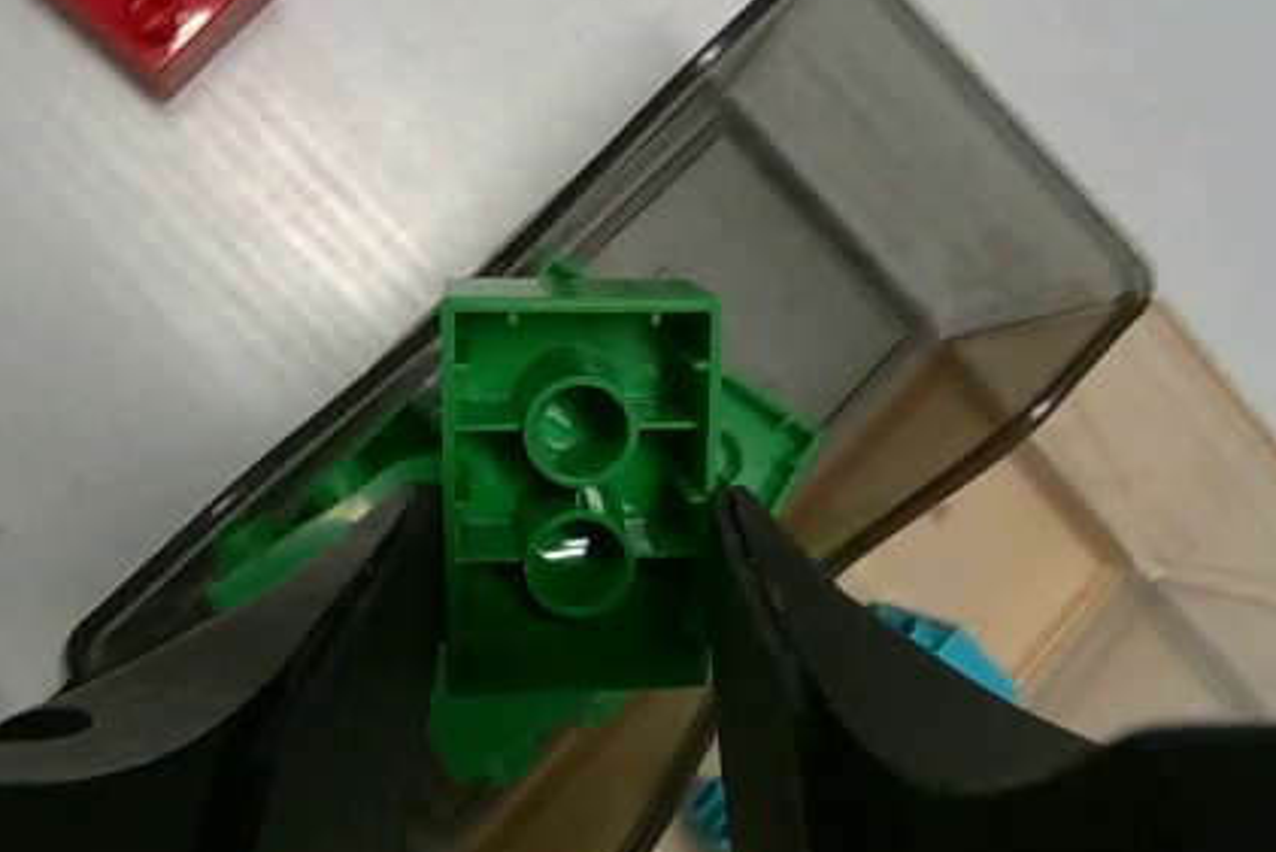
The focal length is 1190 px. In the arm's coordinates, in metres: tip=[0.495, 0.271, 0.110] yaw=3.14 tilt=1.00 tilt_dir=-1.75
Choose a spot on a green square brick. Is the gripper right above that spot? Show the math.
Green square brick: pixel (580, 380)
Where the gripper would land: (575, 513)
Gap right in the image ≈ -0.003 m
Gap up in the image ≈ 0.016 m
Image right, in the arm's axes = (cos(yaw), sin(yaw)) = (cos(3.14), sin(3.14)) = (-1.000, 0.002)
Image up, in the arm's axes = (-sin(yaw), cos(yaw)) = (-0.002, -1.000)
Move = gap right * image right + gap up * image up = -0.003 * (-1.000, 0.002) + 0.016 * (-0.002, -1.000) = (0.003, -0.016) m
Goal = tip + move = (0.495, 0.271) + (0.003, -0.016) = (0.498, 0.255) m
Distance to move = sqrt(0.003^2 + (-0.016)^2) = 0.016 m
Lined up (within 0.02 m)? 0.016 < 0.02, so yes
